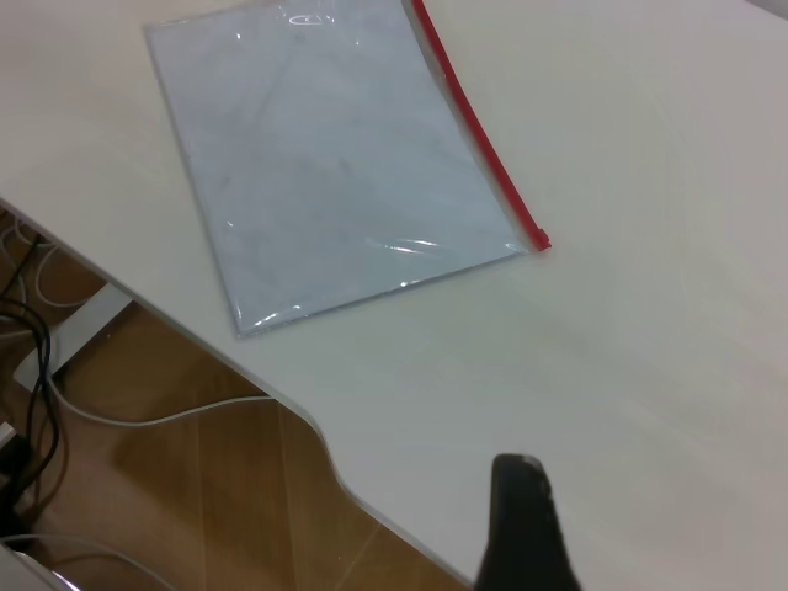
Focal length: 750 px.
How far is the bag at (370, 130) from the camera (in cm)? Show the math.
Real size: about 23.6 cm
Edge pixels: (190, 184), (468, 102)
Size in pixels = sqrt((468 - 190)^2 + (184 - 102)^2) = 290 px
Distance = focal length * real size / size in pixels = 750 * 23.6 / 290 = 61.0 cm
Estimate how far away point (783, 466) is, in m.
0.49
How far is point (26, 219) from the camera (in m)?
0.56
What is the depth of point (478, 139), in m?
0.61
